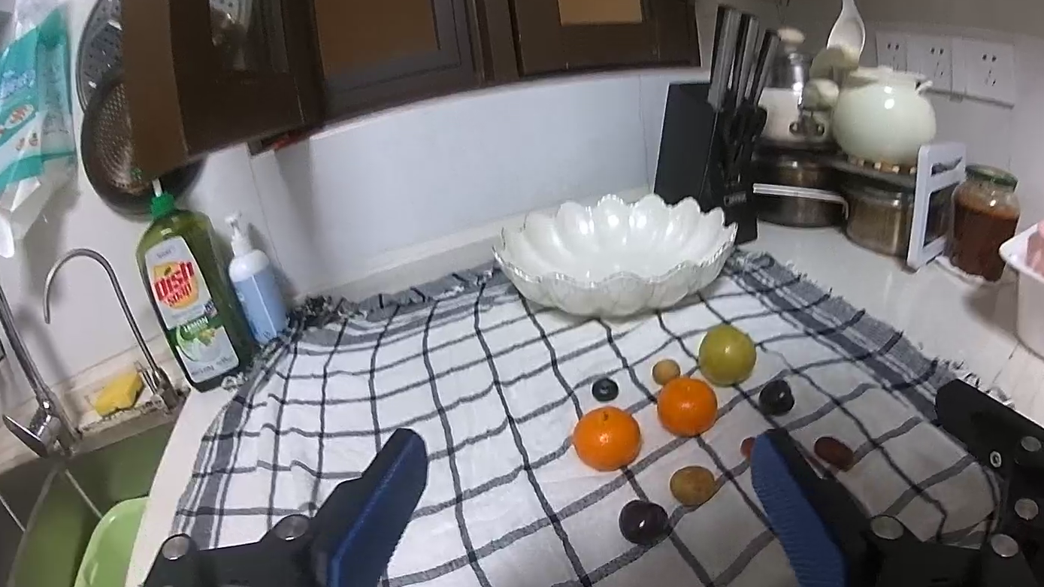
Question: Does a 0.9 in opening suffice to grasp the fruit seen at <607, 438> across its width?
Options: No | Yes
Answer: No

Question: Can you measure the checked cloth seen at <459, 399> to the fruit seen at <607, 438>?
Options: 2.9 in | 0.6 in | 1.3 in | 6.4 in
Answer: 6.4 in

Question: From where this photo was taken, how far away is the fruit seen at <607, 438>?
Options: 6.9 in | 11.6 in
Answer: 11.6 in

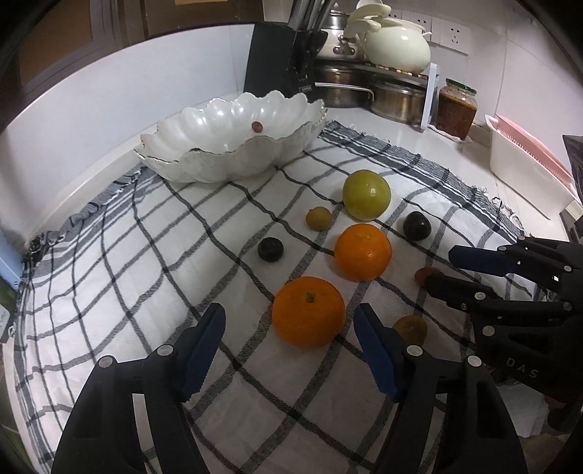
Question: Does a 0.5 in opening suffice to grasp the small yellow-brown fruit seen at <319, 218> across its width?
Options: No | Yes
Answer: No

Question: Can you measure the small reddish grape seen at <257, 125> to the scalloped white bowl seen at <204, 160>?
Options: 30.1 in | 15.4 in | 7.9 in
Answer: 7.9 in

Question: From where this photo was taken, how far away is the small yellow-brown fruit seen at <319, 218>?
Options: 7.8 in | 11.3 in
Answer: 7.8 in

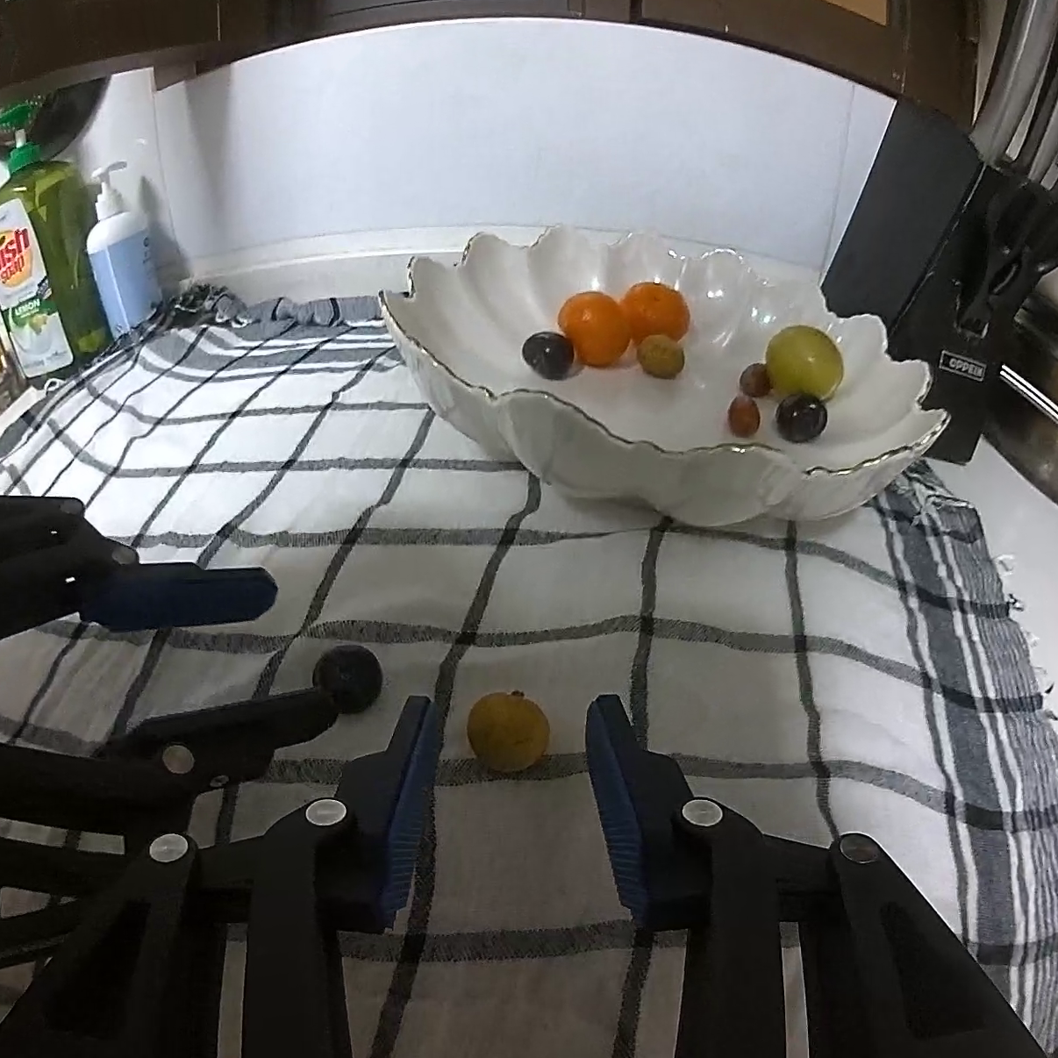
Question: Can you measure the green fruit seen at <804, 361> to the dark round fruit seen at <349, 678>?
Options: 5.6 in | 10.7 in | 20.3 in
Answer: 10.7 in

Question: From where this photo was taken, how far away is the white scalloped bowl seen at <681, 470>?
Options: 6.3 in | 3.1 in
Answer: 6.3 in

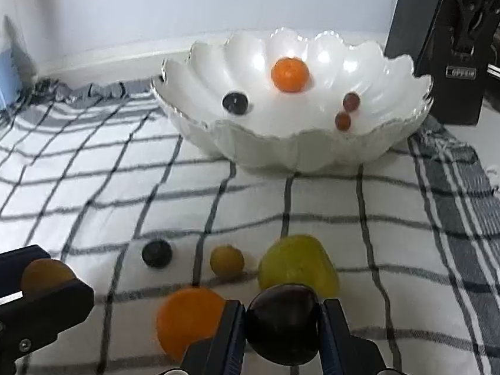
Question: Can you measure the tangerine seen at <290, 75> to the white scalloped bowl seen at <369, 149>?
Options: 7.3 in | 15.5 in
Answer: 7.3 in

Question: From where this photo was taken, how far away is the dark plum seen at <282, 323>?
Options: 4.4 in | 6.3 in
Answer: 4.4 in

